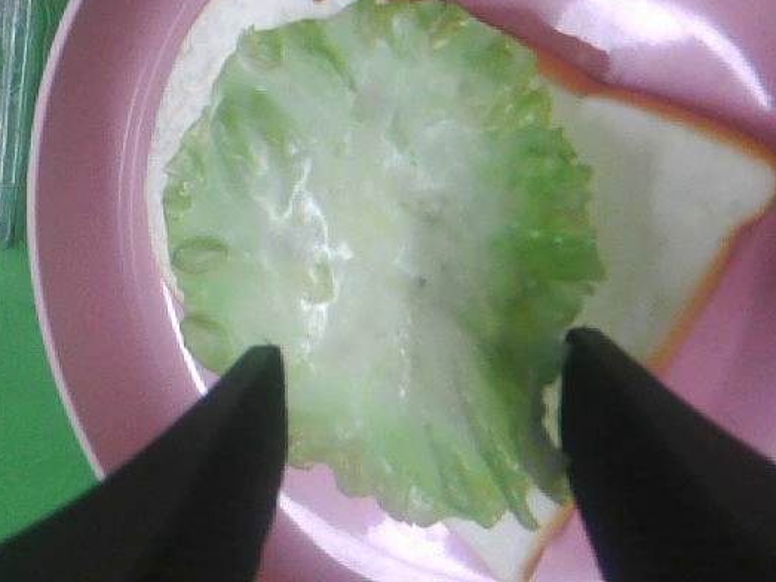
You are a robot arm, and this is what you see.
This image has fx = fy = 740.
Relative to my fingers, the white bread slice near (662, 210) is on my right.
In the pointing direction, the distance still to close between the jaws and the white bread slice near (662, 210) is 32 millimeters.
